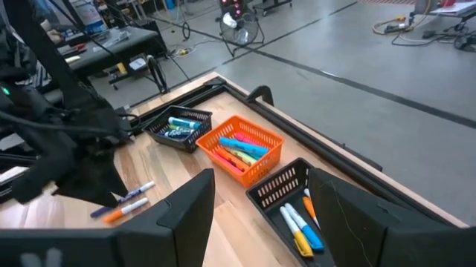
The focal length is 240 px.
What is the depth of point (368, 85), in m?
2.070
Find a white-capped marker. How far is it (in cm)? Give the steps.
Location: (311, 236)
Opposite edges: (289, 203), (320, 250)
Apparent span = sqrt((320 - 289)**2 + (250 - 203)**2) = 56 px
Real span ~ 8.3 cm
Depth = focal length * real span / apparent span = 240 * 8.3 / 56 = 35.6 cm
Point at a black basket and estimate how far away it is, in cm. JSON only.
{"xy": [194, 115], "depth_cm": 62.0}
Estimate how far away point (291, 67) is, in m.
2.663
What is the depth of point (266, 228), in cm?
37.7
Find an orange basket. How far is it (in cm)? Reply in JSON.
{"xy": [236, 124], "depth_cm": 54.4}
